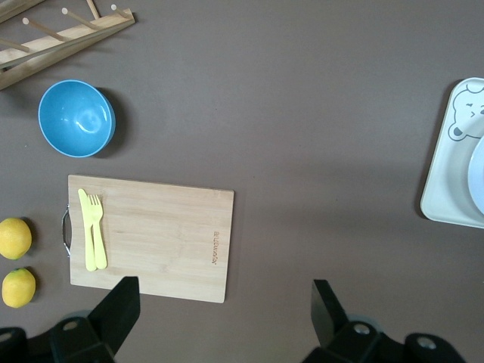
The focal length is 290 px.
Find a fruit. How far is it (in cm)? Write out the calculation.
Position in the image: (16, 236)
Opposite edges: (15, 218), (15, 259)
Size in pixels = 259 - 218 = 41 px
Actual size ≈ 8.0 cm
Distance = focal length · actual size / size in pixels = 290 · 8.0 / 41 = 56.6 cm
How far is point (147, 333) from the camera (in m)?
0.638
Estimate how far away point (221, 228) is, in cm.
57.8
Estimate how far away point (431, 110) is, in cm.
53.5
